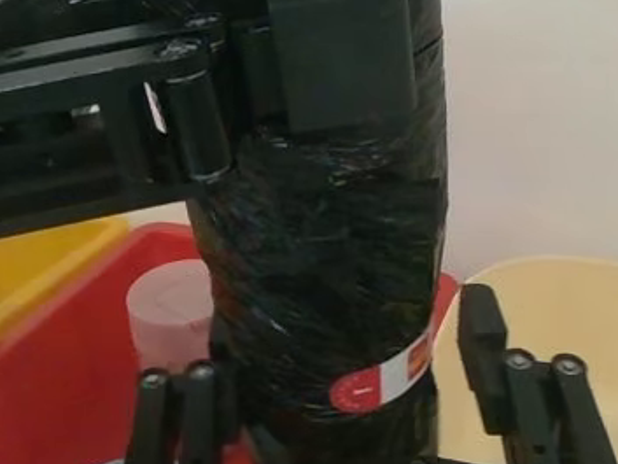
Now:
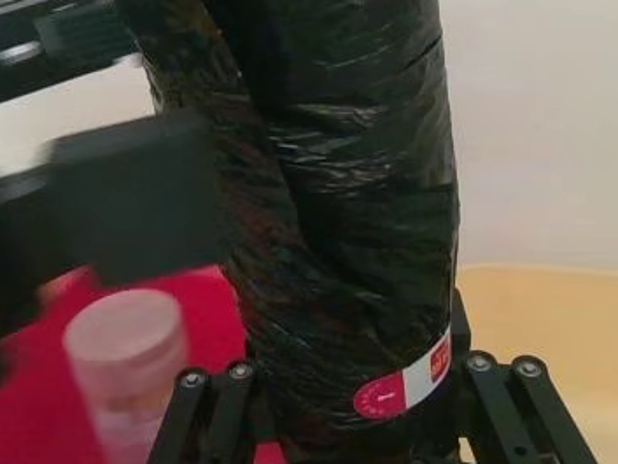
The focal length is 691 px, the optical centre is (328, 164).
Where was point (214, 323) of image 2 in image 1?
hidden
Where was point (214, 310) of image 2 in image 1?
hidden
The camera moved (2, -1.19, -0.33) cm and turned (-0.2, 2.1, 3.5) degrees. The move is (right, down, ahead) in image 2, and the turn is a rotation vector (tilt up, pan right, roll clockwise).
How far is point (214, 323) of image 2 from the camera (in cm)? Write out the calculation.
Same point in image 1: hidden, so can't triangulate
Depth by eye ≈ 36.0 cm
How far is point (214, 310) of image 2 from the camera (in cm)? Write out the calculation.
Same point in image 1: hidden, so can't triangulate
Depth by eye ≈ 35.8 cm
